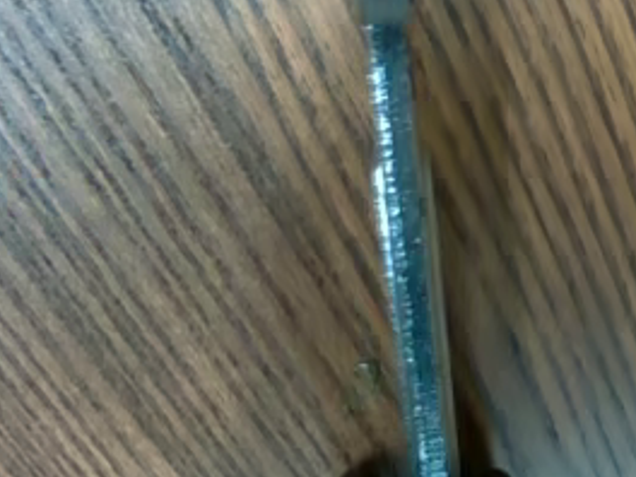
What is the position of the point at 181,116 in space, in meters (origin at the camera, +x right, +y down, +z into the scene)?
(-0.015, -0.013, 0.089)

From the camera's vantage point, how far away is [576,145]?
0.087 m

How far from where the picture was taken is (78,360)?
0.098m

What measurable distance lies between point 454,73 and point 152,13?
0.107 ft

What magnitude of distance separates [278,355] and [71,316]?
0.024 meters

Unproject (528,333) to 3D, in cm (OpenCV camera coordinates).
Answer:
(2.6, 1.2, 9.4)

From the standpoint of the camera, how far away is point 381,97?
0.084 m

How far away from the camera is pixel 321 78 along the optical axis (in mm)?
87

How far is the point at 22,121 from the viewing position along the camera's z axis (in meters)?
0.090

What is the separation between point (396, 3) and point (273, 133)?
0.065ft

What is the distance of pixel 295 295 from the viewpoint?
93mm

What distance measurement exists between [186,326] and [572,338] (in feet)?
0.153

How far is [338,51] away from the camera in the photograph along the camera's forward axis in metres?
0.086

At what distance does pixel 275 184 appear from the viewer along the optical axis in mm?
90

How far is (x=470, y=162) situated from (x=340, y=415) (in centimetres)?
3.5

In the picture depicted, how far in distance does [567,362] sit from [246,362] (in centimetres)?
3.9

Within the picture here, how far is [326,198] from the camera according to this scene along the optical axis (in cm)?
9.0

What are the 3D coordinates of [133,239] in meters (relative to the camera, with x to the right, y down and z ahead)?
(-0.021, 0.000, 0.093)
